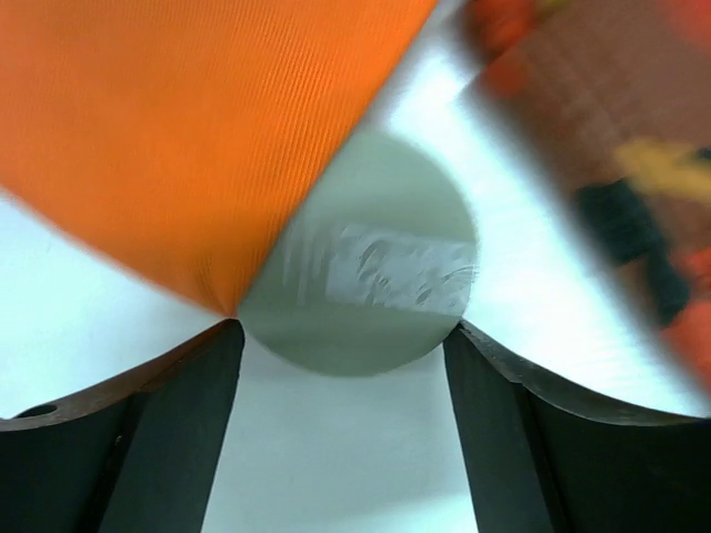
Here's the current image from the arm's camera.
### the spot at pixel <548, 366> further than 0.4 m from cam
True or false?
False.

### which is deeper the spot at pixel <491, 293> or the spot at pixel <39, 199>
The spot at pixel <491, 293>.

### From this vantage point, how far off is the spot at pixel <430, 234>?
Approximately 0.122 m.

